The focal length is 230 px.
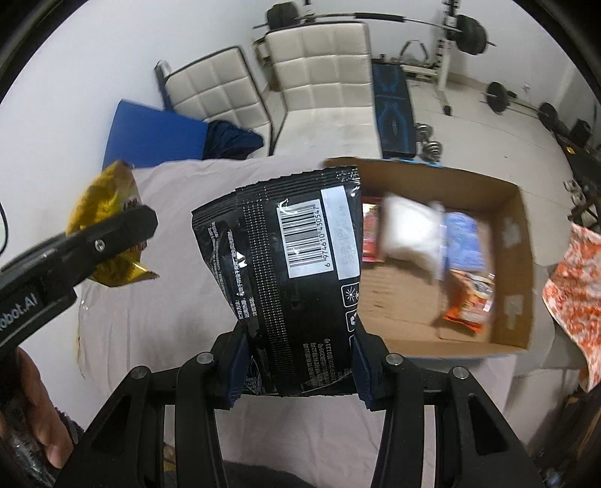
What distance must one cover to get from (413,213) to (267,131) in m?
0.844

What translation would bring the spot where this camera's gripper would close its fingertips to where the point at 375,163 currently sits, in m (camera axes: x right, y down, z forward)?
(0.106, -0.166, 0.167)

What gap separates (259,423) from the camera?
1.076ft

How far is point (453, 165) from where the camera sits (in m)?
1.122

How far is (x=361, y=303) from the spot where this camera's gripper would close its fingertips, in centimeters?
24.7

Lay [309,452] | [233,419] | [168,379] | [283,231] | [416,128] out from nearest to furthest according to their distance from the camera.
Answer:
[168,379]
[283,231]
[309,452]
[233,419]
[416,128]

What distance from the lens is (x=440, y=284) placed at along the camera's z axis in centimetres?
33.0

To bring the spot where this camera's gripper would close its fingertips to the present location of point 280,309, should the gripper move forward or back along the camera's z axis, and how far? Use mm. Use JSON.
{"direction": "back", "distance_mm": 34}

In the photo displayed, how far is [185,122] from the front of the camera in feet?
2.496

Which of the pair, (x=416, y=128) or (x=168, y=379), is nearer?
(x=168, y=379)

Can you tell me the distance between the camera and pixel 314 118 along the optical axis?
2.891 feet

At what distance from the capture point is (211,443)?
4.2cm

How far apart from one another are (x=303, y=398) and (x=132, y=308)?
1.455 ft

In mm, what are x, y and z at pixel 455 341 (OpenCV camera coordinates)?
(256, 140, 298)

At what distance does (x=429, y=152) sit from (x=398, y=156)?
200 mm

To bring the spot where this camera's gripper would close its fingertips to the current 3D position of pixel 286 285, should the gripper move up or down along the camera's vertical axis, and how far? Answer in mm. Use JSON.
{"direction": "up", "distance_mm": 24}

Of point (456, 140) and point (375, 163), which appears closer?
point (375, 163)

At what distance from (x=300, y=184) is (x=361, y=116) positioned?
3.169 ft

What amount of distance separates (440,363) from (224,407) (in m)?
0.366

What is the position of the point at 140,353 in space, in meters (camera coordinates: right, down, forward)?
(-0.371, 0.229, 0.413)

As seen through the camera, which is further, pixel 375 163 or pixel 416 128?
pixel 416 128

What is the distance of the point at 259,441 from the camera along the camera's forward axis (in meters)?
0.317

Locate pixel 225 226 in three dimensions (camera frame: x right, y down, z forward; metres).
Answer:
(-0.033, -0.013, 0.100)

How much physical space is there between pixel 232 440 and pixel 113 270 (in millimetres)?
417

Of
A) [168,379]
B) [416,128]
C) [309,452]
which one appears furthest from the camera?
[416,128]

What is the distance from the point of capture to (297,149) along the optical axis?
0.846 metres

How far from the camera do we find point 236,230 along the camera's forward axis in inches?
3.87
